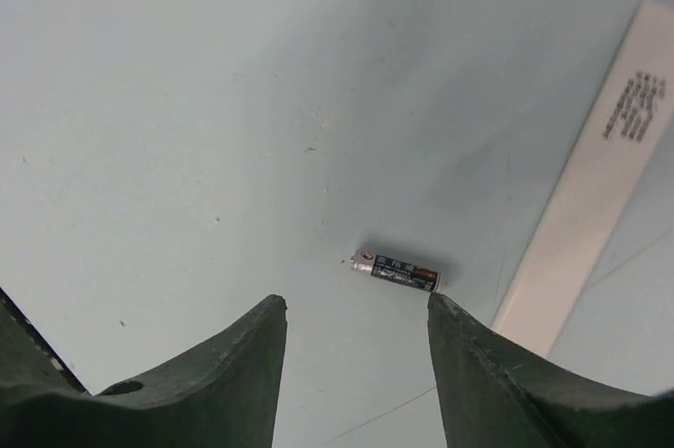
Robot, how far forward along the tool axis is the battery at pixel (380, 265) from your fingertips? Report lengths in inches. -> 1.6 in
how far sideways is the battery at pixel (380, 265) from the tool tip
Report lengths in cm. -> Right by 1.1 cm
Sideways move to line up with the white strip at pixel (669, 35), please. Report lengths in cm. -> Right by 12.0 cm
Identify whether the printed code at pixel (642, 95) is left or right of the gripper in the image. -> Right
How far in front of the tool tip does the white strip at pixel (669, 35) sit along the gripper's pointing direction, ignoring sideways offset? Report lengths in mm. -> 90 mm
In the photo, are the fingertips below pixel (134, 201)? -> Yes
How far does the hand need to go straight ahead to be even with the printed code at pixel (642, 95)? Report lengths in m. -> 0.076 m
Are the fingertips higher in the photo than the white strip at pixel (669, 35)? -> No
